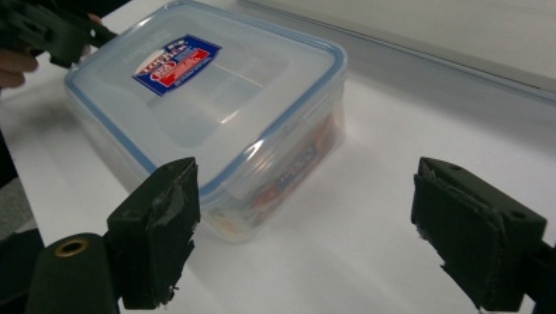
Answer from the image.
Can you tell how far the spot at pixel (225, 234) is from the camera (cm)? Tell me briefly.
The spot at pixel (225, 234) sits about 18.7 centimeters away.

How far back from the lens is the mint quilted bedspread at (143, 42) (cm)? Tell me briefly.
This photo doesn't show any mint quilted bedspread.

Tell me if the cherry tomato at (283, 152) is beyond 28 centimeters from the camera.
The camera can't see the cherry tomato from here.

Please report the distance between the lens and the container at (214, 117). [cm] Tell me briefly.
16.1 centimeters or so.

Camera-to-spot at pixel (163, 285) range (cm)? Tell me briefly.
Depth: 7.1 centimeters.

